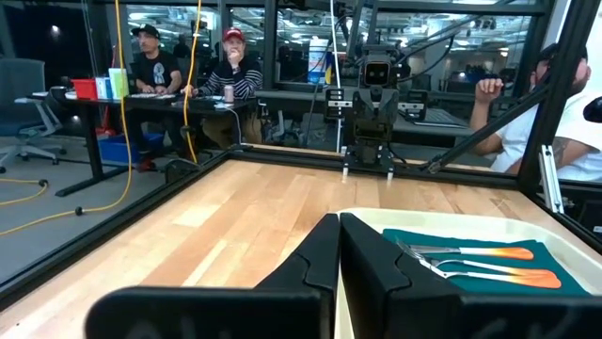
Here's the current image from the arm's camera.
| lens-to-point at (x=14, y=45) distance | 11.5 ft |
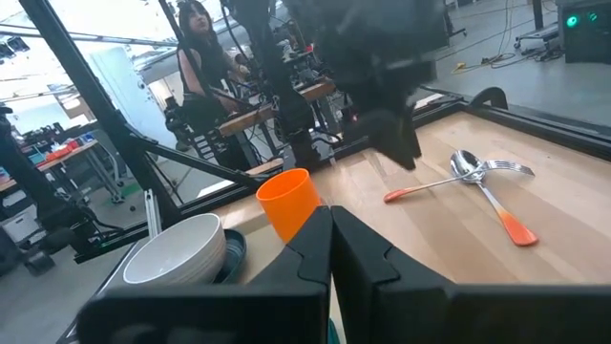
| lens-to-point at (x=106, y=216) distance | 14.3 ft |
